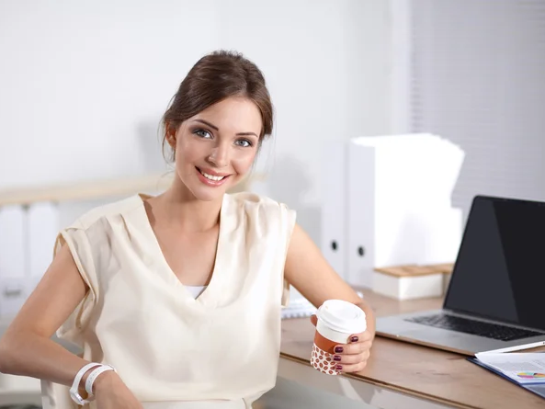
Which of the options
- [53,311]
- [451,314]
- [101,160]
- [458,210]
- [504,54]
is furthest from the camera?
[504,54]

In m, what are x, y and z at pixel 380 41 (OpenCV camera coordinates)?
(0.44, -0.65, 3.65)

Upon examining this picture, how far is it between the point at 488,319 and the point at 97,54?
5.07ft

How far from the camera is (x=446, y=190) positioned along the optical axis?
8.14ft

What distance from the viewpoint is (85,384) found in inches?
58.4

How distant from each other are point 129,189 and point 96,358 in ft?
4.33

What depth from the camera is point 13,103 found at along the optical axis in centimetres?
275

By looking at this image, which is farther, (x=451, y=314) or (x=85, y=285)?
(x=451, y=314)

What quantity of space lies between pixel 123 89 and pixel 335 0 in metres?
0.99

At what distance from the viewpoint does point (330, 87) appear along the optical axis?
3519 mm

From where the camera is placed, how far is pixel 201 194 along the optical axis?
167 centimetres

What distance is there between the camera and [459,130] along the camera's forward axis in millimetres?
3609

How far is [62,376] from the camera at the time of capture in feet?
4.94

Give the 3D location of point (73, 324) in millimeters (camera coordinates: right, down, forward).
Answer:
(-363, 219, 1654)

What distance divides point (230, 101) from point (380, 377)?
57 cm

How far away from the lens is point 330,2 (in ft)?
11.4

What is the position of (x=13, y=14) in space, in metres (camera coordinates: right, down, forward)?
(-0.78, -0.57, 2.73)

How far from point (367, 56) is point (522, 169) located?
0.75m

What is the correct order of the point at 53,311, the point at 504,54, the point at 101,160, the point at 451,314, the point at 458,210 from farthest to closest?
the point at 504,54
the point at 101,160
the point at 458,210
the point at 451,314
the point at 53,311

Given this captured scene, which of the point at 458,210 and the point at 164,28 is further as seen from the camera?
the point at 164,28

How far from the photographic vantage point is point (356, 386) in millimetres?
1643

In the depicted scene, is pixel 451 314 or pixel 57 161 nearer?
pixel 451 314

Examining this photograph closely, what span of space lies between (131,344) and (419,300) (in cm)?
91
